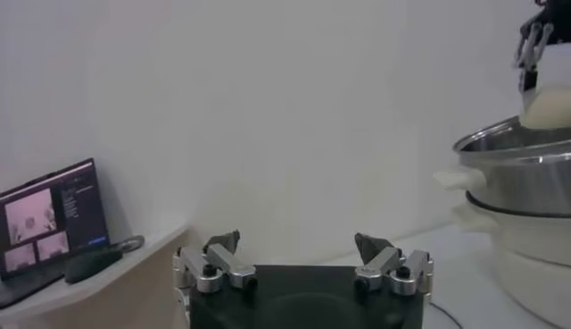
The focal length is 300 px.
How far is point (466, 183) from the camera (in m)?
0.35
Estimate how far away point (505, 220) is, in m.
0.33
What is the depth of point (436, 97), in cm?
66.4
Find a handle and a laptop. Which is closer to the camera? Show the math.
Handle: pixel (462, 177), depth ≈ 35.5 cm
Laptop: pixel (52, 217), depth ≈ 81.3 cm
Depths: 35.5 < 81.3
Closer to the camera: handle
